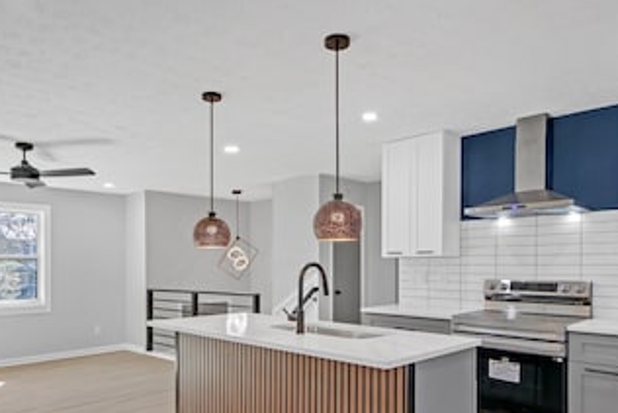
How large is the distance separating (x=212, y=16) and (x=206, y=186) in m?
5.22

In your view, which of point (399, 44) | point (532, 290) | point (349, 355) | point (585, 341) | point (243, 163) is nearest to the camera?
point (349, 355)

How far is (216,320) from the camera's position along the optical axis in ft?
12.1

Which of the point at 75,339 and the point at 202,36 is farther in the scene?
the point at 75,339

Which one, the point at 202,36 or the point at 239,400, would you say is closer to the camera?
the point at 202,36

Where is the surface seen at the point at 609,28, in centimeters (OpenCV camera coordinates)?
(147, -86, 265)

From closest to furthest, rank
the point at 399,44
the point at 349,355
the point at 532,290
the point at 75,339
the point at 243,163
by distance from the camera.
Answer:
the point at 349,355
the point at 399,44
the point at 532,290
the point at 243,163
the point at 75,339

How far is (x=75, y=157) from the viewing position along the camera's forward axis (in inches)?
211

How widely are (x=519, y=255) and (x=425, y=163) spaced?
44.0 inches

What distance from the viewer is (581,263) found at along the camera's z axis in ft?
12.8

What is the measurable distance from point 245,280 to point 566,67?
6.85m

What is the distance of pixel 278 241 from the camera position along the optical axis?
6.84 meters

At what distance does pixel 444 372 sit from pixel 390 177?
2.58m

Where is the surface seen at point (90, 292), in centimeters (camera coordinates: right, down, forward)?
(-335, 134, 743)

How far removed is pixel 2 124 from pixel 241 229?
5372 millimetres

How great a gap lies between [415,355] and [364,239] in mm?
4683

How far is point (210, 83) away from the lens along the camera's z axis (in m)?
3.29

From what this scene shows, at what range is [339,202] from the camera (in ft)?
8.75

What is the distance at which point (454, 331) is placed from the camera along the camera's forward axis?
3884 millimetres

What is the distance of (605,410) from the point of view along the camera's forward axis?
10.3 ft

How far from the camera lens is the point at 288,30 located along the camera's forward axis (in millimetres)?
2585

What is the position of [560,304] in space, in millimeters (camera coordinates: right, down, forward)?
(1922, 771, 3888)

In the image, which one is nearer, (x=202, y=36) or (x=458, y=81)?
(x=202, y=36)
